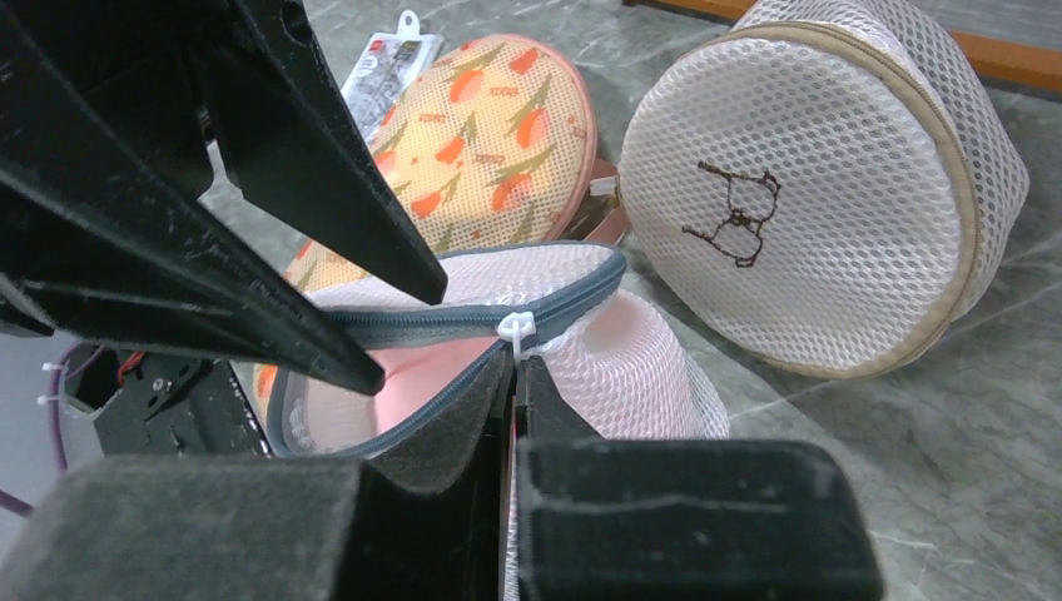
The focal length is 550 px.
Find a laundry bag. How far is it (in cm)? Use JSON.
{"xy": [824, 178], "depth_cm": 20.4}
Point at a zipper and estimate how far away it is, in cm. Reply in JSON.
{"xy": [834, 31], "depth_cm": 18.4}
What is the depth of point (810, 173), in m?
0.21
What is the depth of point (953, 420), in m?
0.26
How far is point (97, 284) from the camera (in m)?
0.12
